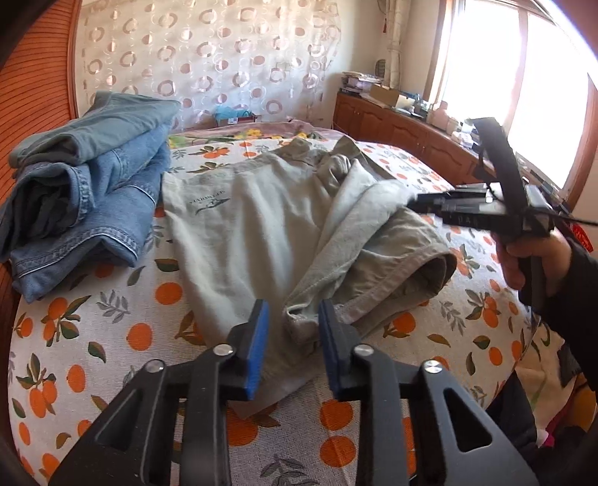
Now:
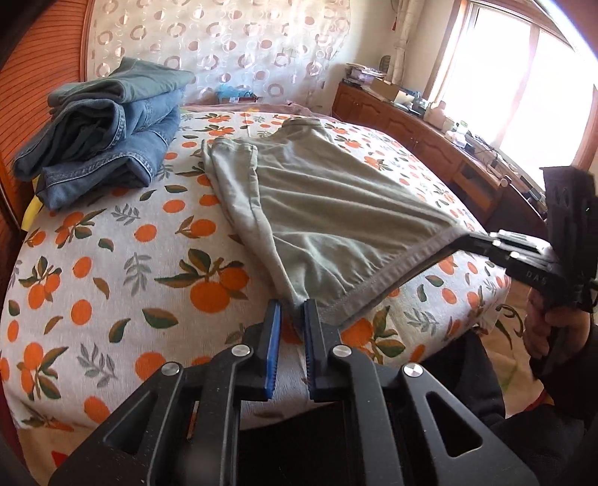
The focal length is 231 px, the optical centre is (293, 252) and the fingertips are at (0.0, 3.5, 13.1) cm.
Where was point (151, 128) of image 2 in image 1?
[131, 181]
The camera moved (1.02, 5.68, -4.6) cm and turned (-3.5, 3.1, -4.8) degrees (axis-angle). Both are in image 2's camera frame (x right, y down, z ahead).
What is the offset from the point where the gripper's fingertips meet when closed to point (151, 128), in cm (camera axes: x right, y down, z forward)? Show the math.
Same point in image 1: (131, 181)
Lens distortion: too large to triangulate
Depth ≈ 21.4 cm
Right of the camera ≈ -17.4 cm
Down from the camera ≈ -15.2 cm
From the fingertips = (right, down, depth) − fingertips = (-17.4, -15.2, 21.4) − (0.0, 3.5, 13.1) = (-17.4, -18.7, 8.3) cm
Between the fingers? no
